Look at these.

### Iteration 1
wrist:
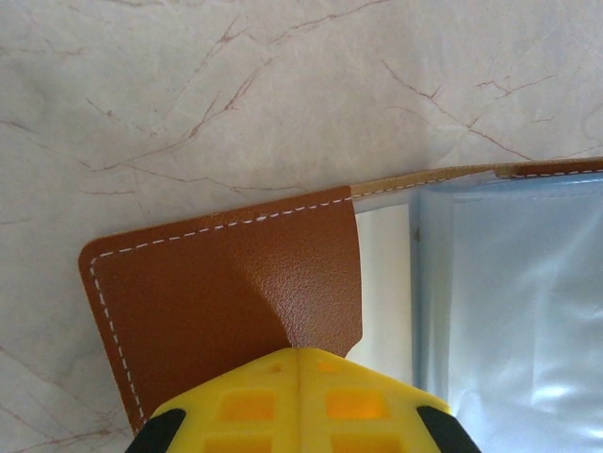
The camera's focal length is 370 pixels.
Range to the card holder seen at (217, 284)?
Around 8.1 cm

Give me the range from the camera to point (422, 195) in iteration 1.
Around 9.5 cm


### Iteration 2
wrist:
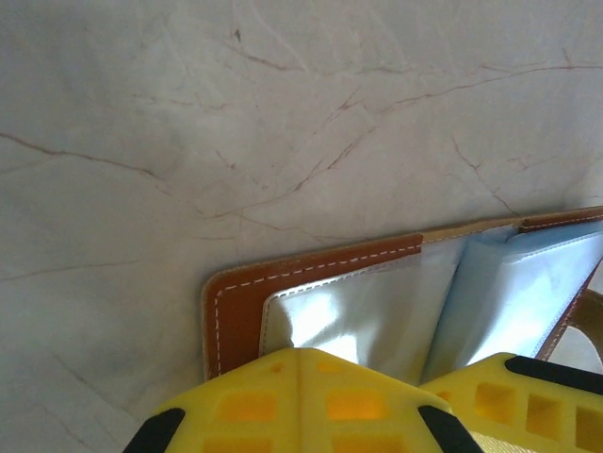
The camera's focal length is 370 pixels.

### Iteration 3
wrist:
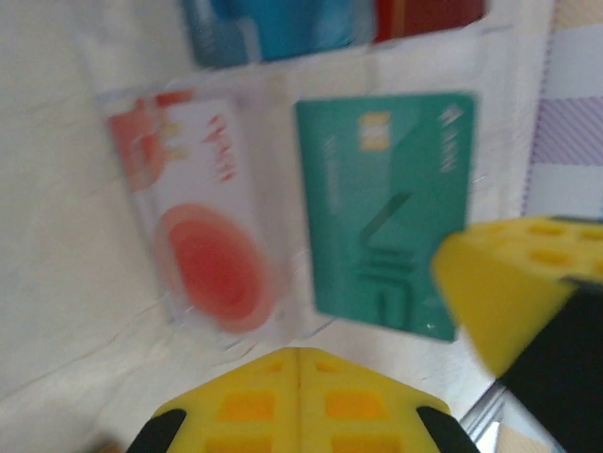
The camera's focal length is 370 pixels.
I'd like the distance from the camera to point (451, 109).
Around 10.4 cm

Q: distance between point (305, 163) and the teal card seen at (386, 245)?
Around 4.0 cm

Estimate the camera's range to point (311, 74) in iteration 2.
Around 6.7 cm


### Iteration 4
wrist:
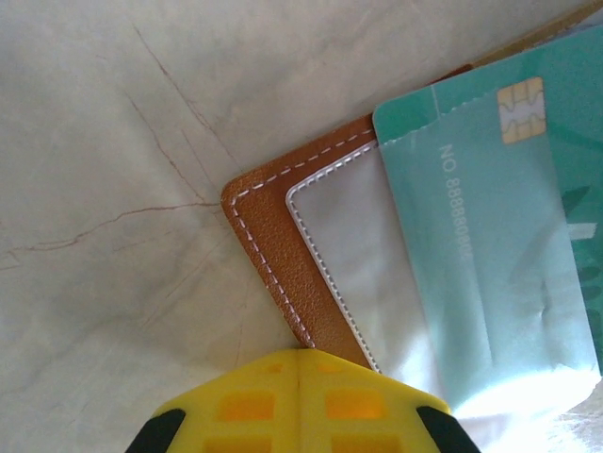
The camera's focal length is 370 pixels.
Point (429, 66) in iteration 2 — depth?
Around 7.9 cm

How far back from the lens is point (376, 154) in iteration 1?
Around 8.8 cm


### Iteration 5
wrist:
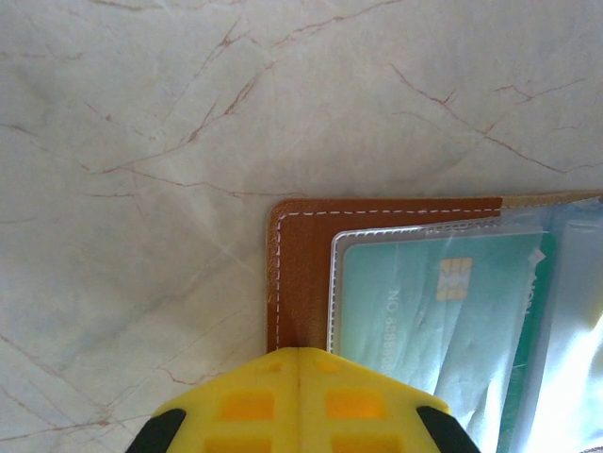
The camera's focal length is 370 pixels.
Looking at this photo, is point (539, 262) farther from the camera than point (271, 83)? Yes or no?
Yes

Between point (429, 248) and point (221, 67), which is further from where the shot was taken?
Point (429, 248)

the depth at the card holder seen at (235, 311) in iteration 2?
Around 7.7 cm

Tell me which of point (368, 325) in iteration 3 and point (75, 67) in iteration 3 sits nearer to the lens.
Point (75, 67) in iteration 3

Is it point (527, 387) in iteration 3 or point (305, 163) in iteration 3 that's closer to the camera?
Point (527, 387) in iteration 3

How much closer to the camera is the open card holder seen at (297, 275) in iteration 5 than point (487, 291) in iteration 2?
2.2 cm

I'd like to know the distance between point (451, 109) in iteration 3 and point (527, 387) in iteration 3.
Around 7.8 cm

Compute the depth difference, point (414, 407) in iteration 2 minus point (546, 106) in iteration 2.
Around -4.4 cm

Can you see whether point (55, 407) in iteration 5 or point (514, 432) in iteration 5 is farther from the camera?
Point (514, 432) in iteration 5

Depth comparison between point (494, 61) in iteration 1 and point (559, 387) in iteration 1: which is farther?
Point (559, 387) in iteration 1

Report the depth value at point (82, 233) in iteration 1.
Around 7.1 cm

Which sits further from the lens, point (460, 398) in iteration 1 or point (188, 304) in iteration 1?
Point (460, 398) in iteration 1

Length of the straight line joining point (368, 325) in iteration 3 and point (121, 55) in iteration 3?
Around 13.4 cm

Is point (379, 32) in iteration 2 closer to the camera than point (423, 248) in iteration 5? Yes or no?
Yes

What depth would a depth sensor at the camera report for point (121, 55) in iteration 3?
Around 12.9 cm

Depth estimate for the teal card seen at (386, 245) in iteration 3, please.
Around 12.8 cm

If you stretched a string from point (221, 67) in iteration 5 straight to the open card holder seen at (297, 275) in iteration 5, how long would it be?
Around 4.7 cm

